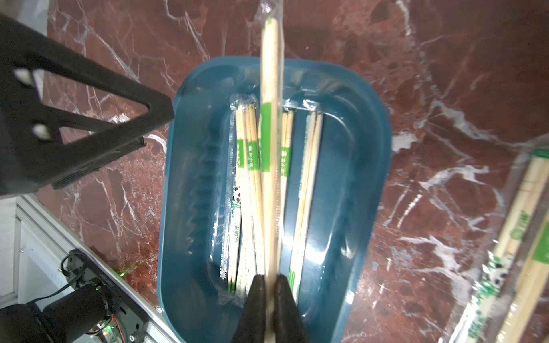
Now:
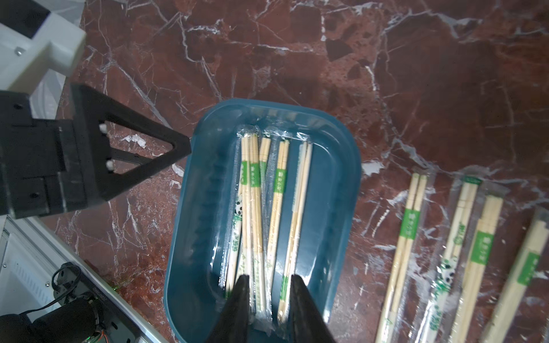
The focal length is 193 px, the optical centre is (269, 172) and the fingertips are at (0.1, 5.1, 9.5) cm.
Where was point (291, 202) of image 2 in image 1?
[297, 187]
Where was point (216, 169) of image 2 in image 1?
[209, 151]
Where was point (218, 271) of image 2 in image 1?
[219, 263]
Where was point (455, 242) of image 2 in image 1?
[512, 236]
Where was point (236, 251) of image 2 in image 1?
[236, 242]
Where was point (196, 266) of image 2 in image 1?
[194, 257]
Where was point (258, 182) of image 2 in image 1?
[257, 164]
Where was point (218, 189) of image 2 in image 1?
[212, 173]
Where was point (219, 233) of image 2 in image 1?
[217, 222]
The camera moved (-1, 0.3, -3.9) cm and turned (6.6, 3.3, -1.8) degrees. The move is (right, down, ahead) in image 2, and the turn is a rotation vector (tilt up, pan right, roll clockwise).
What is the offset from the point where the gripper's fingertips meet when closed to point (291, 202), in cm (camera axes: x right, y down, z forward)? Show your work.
Match in image 1: (297, 187)
Lens distortion: small
Corrected for the turn = (297, 187) rotated by (-6.6, -3.3, 1.8) degrees = (285, 210)
Shift in y = 210 - 202 = 8 px, too small to triangulate
Depth ~ 23.2 cm
Right of the camera ~ 2.7 cm
Down from the camera ~ 3.4 cm
Offset = (right, down, depth) - fingertips = (2.7, 3.4, 23.2) - (0.1, 5.1, 9.5) = (2.6, -1.7, 13.7) cm
Between the fingers? no
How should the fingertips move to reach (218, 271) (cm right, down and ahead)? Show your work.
Match in image 1: (219, 263)
Lens distortion: small
Corrected for the turn = (219, 263) rotated by (-6.6, -3.3, 1.8) degrees = (200, 292)
Shift in y = 292 - 271 = 21 px
Pixels from centre = 292 - 172 = 120 px
Depth = (focal length * move down - pixels from centre * move ahead) / shift = (193 * 0.3 - 120 * (-3.9)) / 21 = (57.9 - (-468)) / 21 = 525.9 / 21 = 25.0 cm
Right of the camera ~ -6.5 cm
Down from the camera ~ 12.0 cm
Offset = (right, down, depth) - fingertips = (-6.5, 12.0, 25.0) - (0.1, 5.1, 9.5) = (-6.6, 6.9, 15.5) cm
Between the fingers? no
